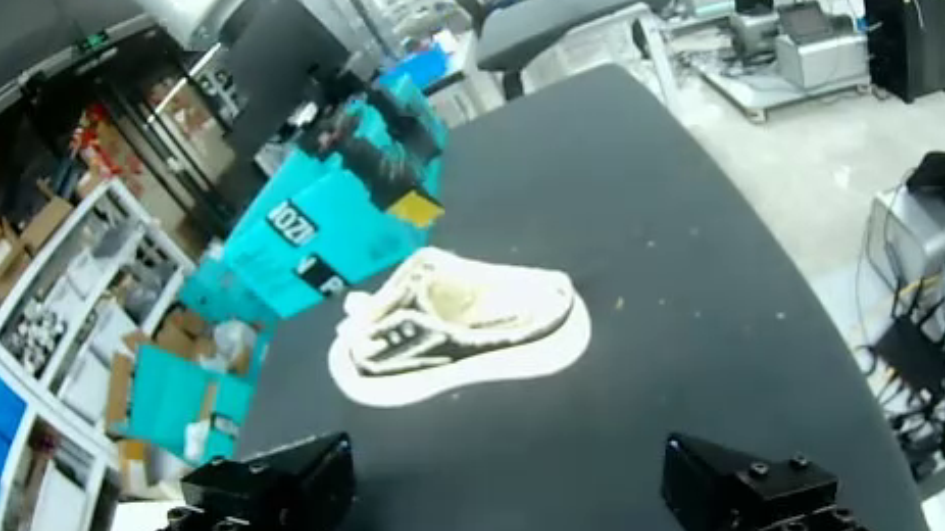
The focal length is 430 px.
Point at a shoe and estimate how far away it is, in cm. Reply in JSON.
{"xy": [409, 335], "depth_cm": 32.3}
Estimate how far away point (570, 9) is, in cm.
132.8
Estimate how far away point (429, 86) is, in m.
1.455
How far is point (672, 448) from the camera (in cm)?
9.9
